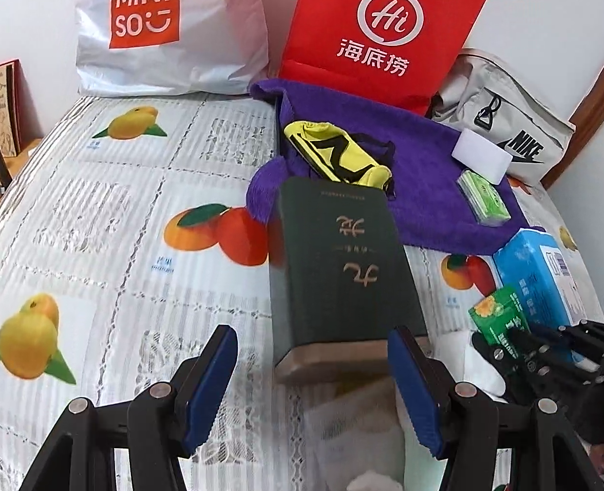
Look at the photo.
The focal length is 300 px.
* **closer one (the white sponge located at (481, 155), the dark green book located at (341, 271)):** The dark green book
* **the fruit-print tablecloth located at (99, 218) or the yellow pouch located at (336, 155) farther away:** The yellow pouch
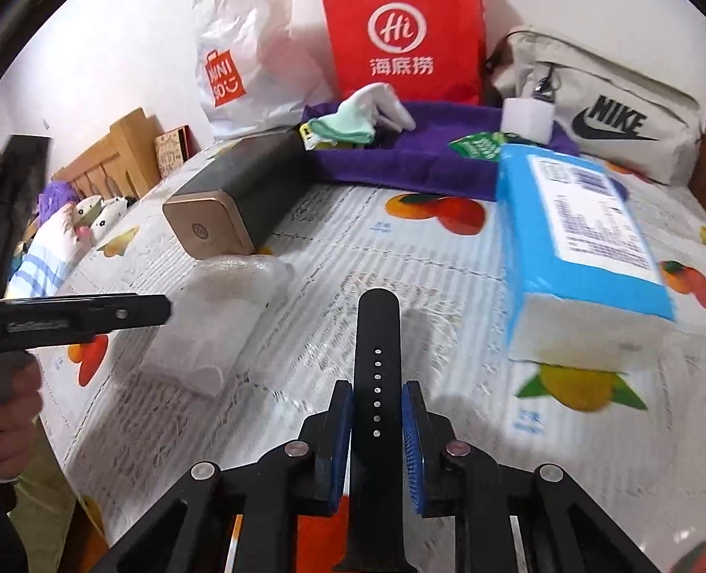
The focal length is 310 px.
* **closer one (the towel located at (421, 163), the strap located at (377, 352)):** The strap
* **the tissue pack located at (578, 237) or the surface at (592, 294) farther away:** The tissue pack located at (578, 237)
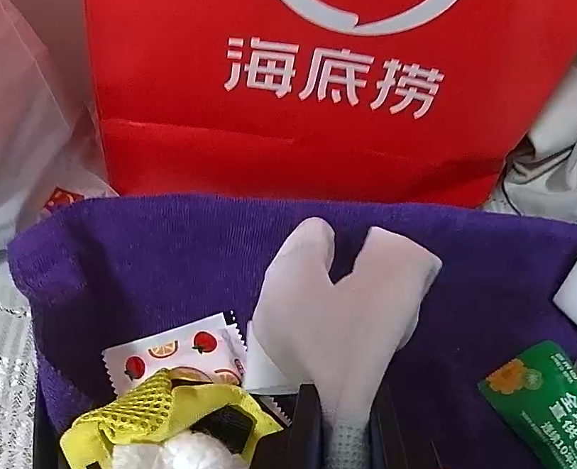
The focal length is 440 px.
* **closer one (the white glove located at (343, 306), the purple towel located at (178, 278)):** The white glove
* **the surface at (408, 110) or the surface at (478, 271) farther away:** The surface at (478, 271)
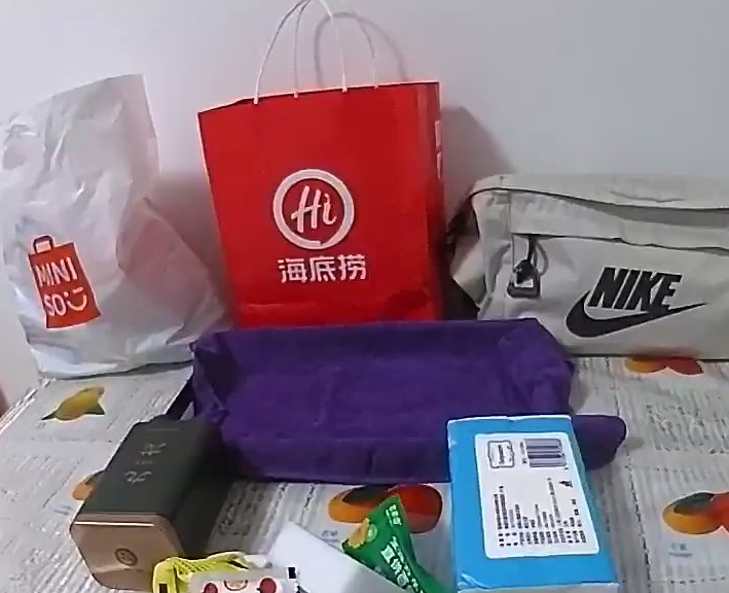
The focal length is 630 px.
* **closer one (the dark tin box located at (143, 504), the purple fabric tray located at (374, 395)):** The dark tin box
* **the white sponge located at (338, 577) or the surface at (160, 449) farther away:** The surface at (160, 449)
